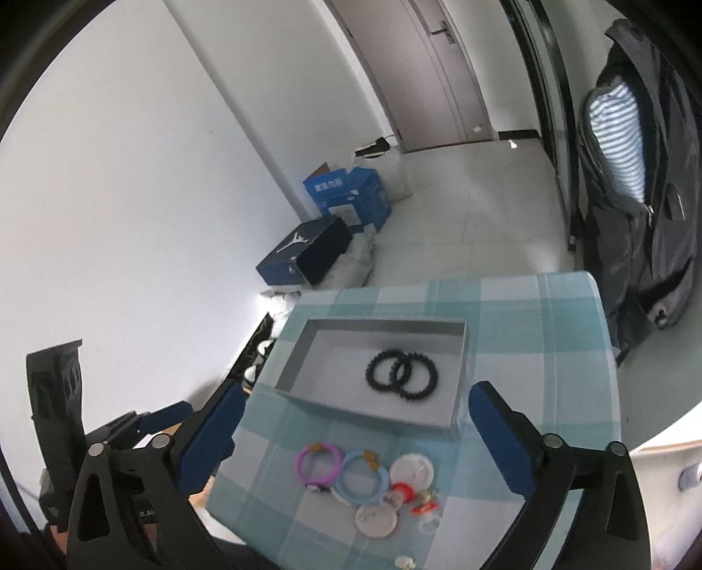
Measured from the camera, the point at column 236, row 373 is 38.8 in away.
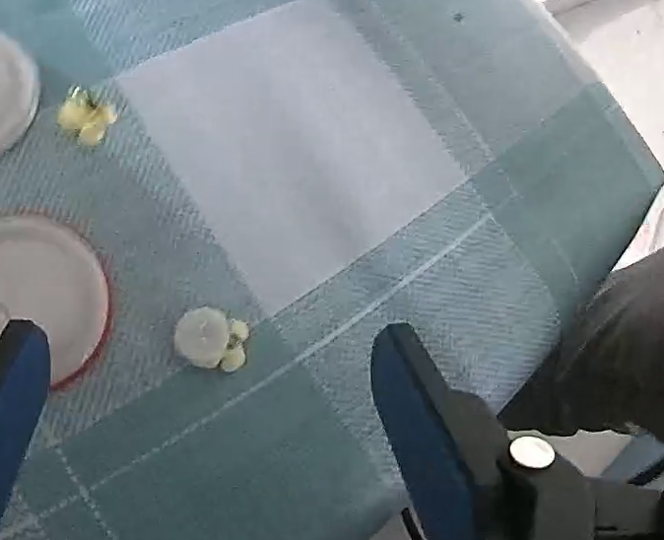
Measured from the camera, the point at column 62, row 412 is 4.8 in away.
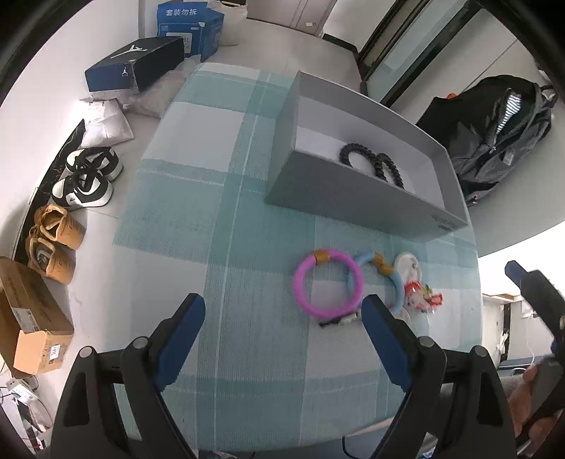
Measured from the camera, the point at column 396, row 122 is 6.6 in away.
